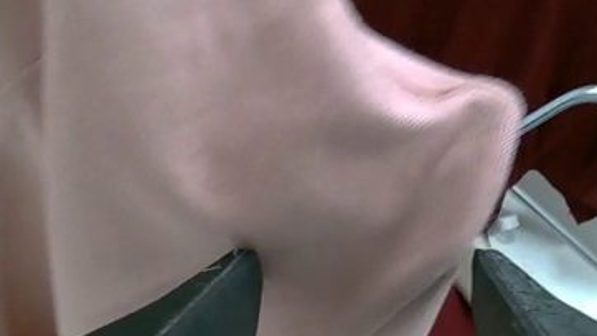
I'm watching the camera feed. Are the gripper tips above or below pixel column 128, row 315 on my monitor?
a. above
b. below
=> a
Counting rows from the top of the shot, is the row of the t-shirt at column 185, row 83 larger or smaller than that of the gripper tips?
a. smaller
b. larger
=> a
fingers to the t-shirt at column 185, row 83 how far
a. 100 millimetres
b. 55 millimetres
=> b
